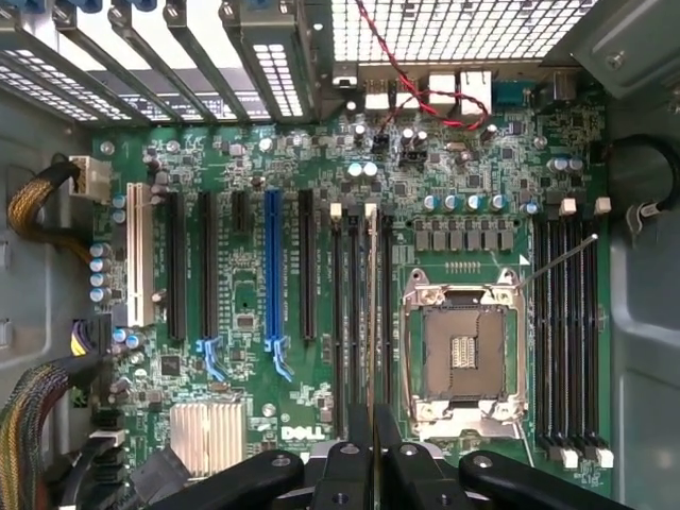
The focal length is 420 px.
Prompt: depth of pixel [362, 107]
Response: about 0.261 meters

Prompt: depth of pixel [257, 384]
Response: about 0.262 meters

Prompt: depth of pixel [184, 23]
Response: about 0.154 meters

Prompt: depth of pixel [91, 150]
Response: about 0.265 meters

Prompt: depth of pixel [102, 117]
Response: about 0.246 meters

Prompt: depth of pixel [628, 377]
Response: about 0.246 meters

